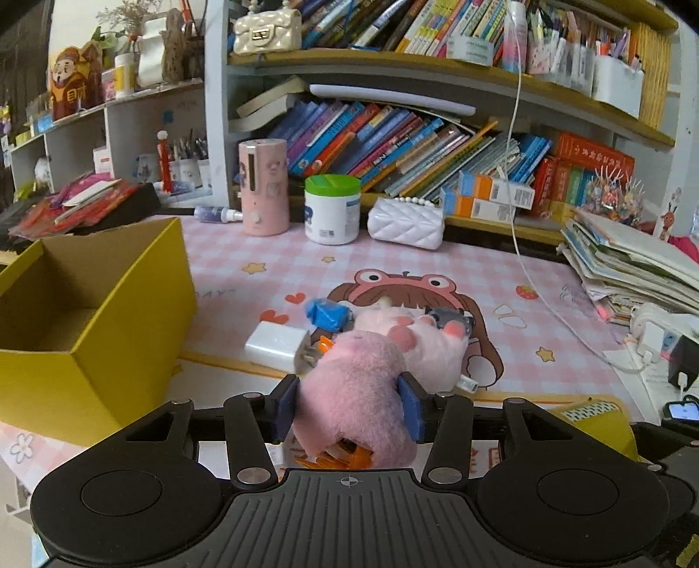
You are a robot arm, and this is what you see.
Q1. Point to a white purse. Format: JSON
A1. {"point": [406, 223]}

Q2. white charger visible? Format: JSON
A2. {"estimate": true}

Q3. Which has the larger distance to the camera, pixel (432, 352) or pixel (151, 514)? Format: JSON
A3. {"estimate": "pixel (432, 352)"}

Q4. Please estimate how far pixel (482, 130) lies from pixel (192, 207). [centimeters] Format: JSON
A4. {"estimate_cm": 65.7}

Q5. What depth does the camera see the pink plush toy at (354, 384) at (centimeters)? Format: JSON
A5. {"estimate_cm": 12.6}

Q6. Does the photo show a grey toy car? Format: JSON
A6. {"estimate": false}

